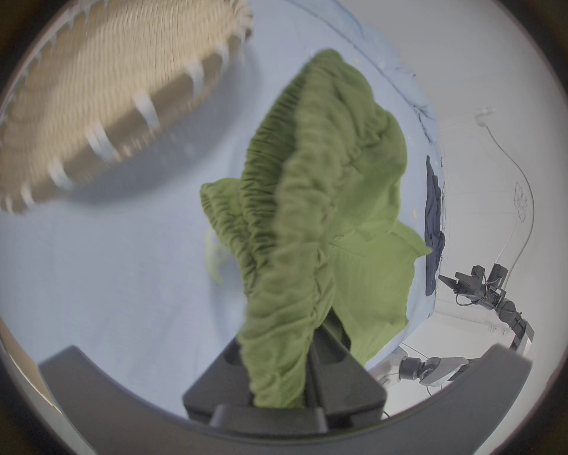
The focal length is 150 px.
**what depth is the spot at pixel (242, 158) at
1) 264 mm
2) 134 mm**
2

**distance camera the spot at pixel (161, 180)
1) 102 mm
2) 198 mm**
1

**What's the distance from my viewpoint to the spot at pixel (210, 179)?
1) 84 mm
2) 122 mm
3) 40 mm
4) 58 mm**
2

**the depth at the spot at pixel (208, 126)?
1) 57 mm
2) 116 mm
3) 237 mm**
2

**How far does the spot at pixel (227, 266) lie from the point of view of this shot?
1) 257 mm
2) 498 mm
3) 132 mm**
3

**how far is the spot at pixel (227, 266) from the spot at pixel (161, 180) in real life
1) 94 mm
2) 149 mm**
1

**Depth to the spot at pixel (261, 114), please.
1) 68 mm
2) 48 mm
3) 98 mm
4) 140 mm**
4

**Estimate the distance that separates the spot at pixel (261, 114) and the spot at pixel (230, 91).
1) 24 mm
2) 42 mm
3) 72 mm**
2

